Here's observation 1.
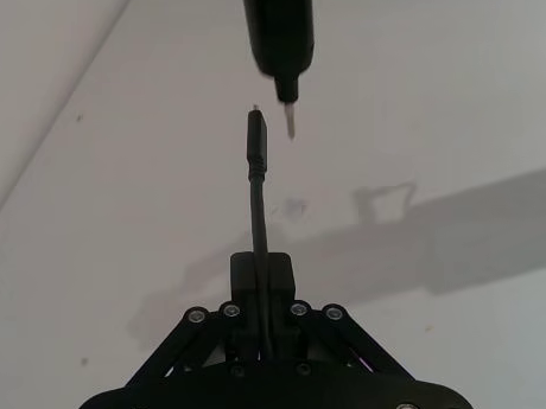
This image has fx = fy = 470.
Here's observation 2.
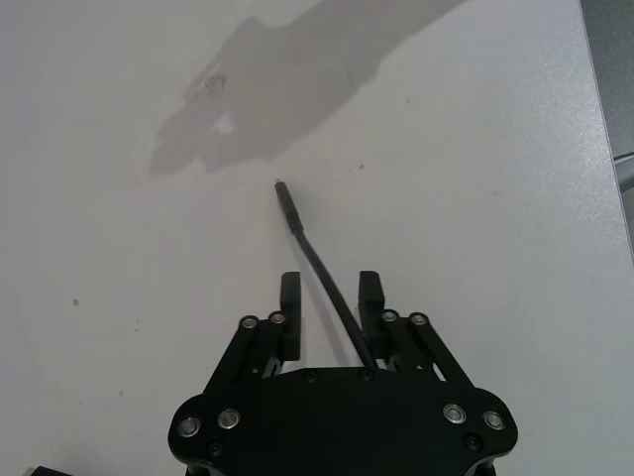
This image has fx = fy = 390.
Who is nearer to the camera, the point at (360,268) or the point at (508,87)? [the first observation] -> That's the point at (360,268).
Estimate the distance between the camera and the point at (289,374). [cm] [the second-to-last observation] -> I'd estimate 11.4 centimetres.
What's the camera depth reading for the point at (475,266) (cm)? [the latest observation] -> Estimated at 20.8 centimetres.
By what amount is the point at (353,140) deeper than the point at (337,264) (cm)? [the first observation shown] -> Approximately 6.7 centimetres.
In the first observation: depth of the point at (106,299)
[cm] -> Maybe 34.2 centimetres.
